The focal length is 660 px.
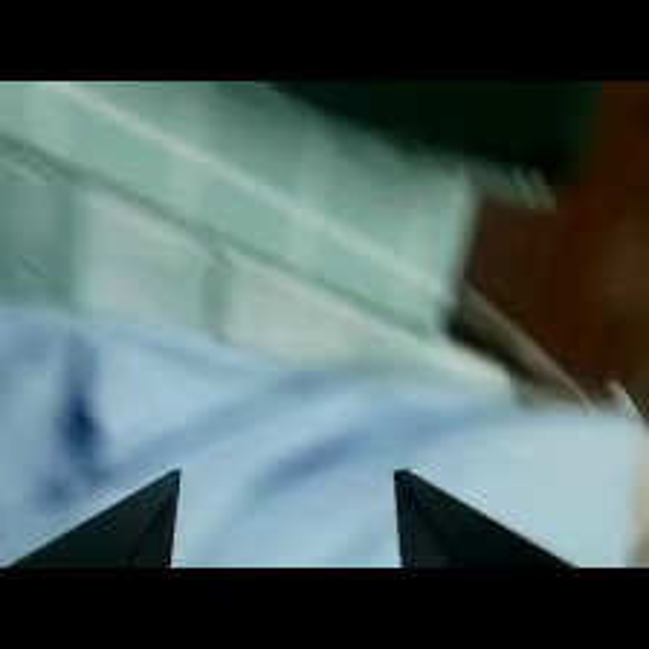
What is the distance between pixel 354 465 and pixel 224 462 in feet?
0.25

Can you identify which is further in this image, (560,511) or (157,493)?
(560,511)

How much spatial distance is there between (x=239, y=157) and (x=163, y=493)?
0.739ft

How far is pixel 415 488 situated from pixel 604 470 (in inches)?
11.29

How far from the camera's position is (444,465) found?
395mm

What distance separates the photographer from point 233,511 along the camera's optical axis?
1.195ft

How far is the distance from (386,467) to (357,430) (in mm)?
29

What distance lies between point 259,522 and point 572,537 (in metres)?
0.20

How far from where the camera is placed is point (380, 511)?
0.38 m

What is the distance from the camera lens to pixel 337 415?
14.86 inches

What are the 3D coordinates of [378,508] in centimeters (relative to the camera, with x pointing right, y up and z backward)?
(5.6, -8.5, -38.4)

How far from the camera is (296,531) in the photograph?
0.37 metres

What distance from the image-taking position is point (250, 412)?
1.215ft

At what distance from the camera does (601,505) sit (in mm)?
415

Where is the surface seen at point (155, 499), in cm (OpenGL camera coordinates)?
(-3.2, -3.5, -17.0)

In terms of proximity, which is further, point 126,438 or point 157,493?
point 126,438

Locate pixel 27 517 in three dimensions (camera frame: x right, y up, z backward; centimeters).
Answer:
(-13.2, -8.1, -34.5)

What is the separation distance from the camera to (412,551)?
180 millimetres

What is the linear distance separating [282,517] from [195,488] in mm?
52

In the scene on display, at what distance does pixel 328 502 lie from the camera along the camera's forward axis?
377mm

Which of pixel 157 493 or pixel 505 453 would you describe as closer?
pixel 157 493
